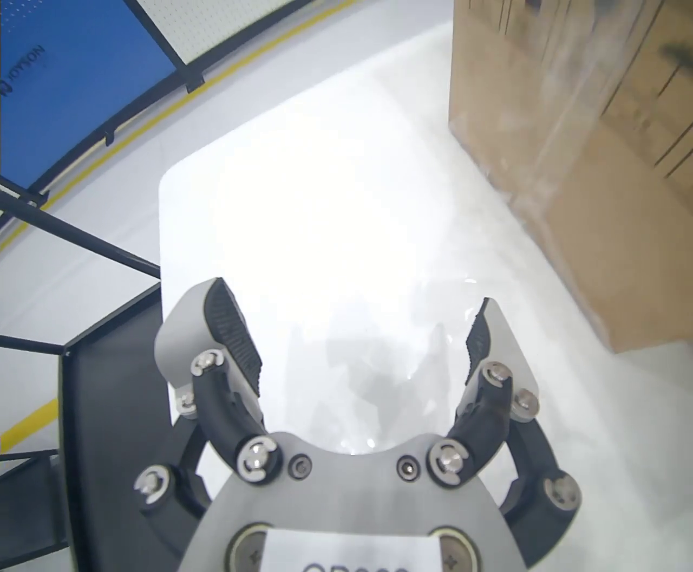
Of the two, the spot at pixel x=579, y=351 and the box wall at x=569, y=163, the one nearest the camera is the box wall at x=569, y=163.
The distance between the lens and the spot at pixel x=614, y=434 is 144 mm.
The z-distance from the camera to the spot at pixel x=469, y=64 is 174 mm.
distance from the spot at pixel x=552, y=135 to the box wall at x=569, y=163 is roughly 19 mm
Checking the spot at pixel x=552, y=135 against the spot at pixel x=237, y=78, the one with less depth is the spot at pixel x=552, y=135.
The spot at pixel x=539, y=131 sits 142 mm from the camera.
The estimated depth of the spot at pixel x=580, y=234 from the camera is 146 mm.
